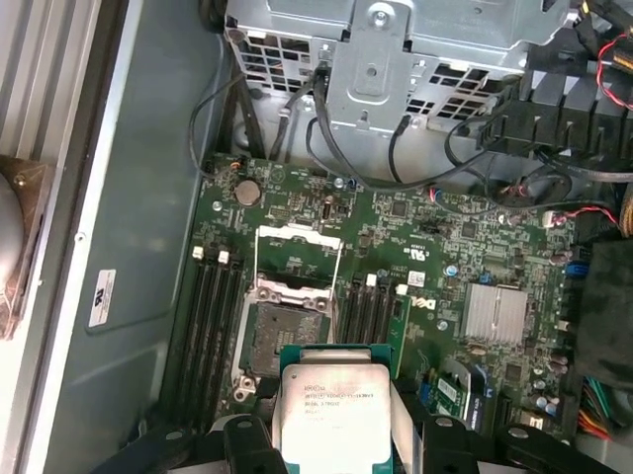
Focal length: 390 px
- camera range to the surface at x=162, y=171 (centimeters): 25.3
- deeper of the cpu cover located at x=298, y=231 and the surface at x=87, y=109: cpu cover located at x=298, y=231
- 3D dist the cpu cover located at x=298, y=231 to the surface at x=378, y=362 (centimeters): 17.4
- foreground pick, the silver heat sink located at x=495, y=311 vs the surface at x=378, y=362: surface at x=378, y=362
